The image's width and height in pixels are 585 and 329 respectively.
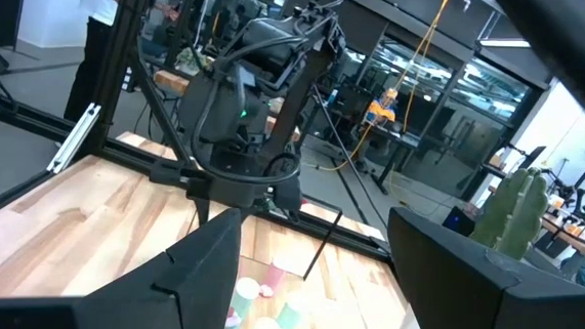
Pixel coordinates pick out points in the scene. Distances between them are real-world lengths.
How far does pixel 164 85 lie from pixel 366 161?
3.513 meters

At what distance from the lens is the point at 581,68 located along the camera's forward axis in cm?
25.1

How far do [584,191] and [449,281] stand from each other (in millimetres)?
4274

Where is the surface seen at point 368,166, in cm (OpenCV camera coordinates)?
(106.5, 2.9, 470.0)

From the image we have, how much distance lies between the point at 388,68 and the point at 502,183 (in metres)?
4.538

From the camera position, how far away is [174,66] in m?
1.751

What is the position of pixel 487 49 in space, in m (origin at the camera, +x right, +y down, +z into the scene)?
(2.734, -1.611, 4.677)

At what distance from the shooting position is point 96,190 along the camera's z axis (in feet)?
1.910

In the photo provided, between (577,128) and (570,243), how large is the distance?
90.65 inches

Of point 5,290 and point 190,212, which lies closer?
point 5,290

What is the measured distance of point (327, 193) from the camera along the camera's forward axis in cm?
349.8

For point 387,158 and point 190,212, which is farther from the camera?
point 387,158

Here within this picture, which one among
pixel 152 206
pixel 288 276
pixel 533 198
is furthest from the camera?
pixel 152 206

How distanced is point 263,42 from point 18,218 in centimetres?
41.3

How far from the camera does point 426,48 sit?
460.9 cm

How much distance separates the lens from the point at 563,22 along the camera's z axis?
0.260 metres

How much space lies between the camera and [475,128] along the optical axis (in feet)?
16.274

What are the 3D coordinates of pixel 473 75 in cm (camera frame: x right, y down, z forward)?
(259.7, -127.6, 477.3)

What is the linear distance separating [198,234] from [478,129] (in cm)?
565.3

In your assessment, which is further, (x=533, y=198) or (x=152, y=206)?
(x=152, y=206)

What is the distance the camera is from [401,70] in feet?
15.327

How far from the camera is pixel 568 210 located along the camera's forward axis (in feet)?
10.413

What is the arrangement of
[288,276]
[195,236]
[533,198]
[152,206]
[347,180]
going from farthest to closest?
[347,180]
[152,206]
[288,276]
[533,198]
[195,236]
